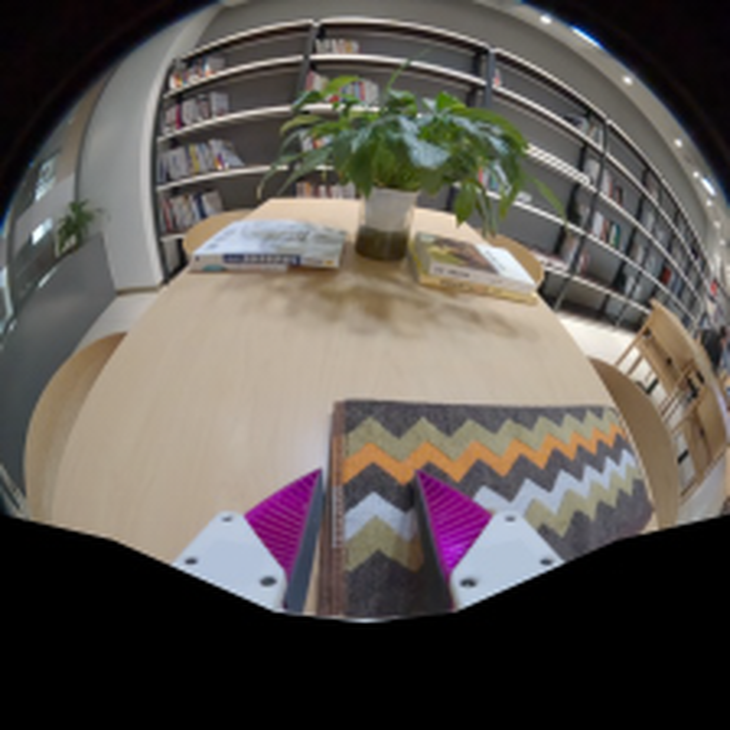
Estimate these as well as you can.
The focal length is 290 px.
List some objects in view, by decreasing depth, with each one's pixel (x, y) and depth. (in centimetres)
1. book: [568, 252], 181.2 cm
2. book: [210, 200], 154.4 cm
3. book: [223, 151], 129.3 cm
4. wooden chair: [523, 255], 78.1 cm
5. wooden chair: [197, 236], 62.1 cm
6. book: [418, 268], 44.3 cm
7. book: [448, 259], 43.2 cm
8. book: [268, 242], 43.0 cm
9. zigzag patterned cloth: [575, 474], 19.1 cm

